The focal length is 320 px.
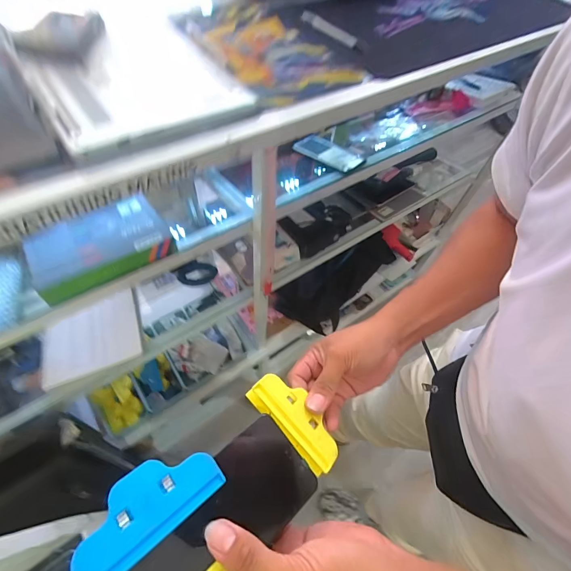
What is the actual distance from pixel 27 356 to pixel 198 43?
655mm

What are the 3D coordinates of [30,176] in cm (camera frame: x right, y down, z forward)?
(-23.3, -10.0, 29.2)

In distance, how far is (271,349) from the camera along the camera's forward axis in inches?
40.93

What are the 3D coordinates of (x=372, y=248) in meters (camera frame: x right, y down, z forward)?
(0.302, -0.128, 1.109)

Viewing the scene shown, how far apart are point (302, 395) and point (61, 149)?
1.101 feet

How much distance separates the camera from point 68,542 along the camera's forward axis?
14.74 inches

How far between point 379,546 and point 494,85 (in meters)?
1.082

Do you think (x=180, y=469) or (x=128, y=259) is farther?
(x=128, y=259)

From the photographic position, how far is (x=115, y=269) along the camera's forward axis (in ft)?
1.514

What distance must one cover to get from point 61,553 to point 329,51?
0.754 m

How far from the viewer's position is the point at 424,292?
1.223 feet

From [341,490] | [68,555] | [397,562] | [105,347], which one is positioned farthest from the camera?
[341,490]

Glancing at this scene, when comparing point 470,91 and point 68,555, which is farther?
point 470,91

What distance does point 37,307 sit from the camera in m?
0.430

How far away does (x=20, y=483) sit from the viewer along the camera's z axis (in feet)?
1.734

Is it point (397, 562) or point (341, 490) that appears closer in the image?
point (397, 562)

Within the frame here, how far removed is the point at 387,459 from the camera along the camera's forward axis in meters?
1.101

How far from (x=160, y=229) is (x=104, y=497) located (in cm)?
57.7

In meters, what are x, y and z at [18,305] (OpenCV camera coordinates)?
(-0.346, 0.026, 0.415)

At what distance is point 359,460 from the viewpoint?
110.4 centimetres

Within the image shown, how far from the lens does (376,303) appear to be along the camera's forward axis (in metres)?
1.453

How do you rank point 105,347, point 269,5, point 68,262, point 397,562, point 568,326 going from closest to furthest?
point 568,326, point 397,562, point 68,262, point 269,5, point 105,347

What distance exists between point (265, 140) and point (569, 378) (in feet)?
1.196
